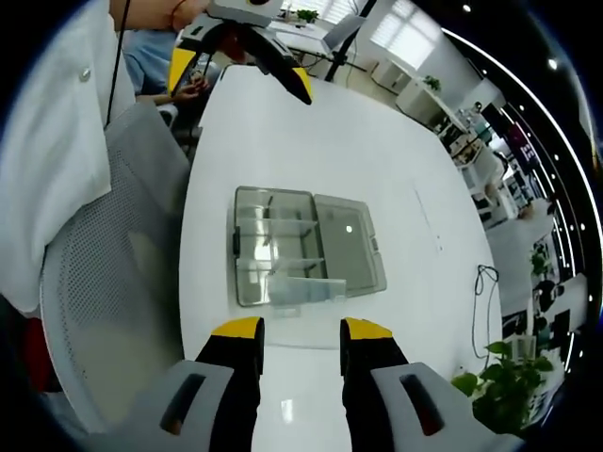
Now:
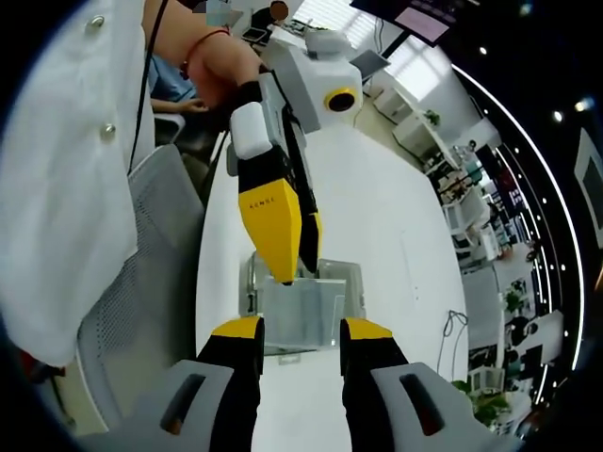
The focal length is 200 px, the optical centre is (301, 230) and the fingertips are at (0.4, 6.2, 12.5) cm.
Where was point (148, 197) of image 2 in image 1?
[127, 146]
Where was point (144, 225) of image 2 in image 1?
[125, 175]
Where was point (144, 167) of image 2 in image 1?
[122, 117]
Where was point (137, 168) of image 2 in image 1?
[114, 119]
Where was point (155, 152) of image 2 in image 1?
[133, 106]
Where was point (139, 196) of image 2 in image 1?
[117, 142]
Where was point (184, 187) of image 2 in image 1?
[166, 141]
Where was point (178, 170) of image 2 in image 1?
[157, 124]
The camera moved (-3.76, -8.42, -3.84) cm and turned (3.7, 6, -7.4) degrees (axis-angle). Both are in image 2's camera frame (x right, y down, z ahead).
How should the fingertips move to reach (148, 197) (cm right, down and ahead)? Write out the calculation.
In image 1: (127, 146)
Lens distortion: too large to triangulate
Depth by eye ~ 17.4 cm
Right of the camera ~ -17.3 cm
Down from the camera ~ -3.8 cm
From the fingertips = (right, down, depth) - fingertips = (-17.3, -3.8, 17.4) - (0.4, 6.2, 12.5) = (-17.7, -10.0, 4.9) cm
If I closed now, would that point be between the fingertips? no
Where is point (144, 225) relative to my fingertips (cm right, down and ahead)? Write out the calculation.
In image 1: (125, 175)
Lens distortion: too large to triangulate
Depth by eye ~ 17.5 cm
Right of the camera ~ -17.8 cm
Down from the camera ~ -0.6 cm
From the fingertips = (right, down, depth) - fingertips = (-17.8, -0.6, 17.5) - (0.4, 6.2, 12.5) = (-18.2, -6.8, 5.0) cm
If I closed now, would that point be between the fingertips? no
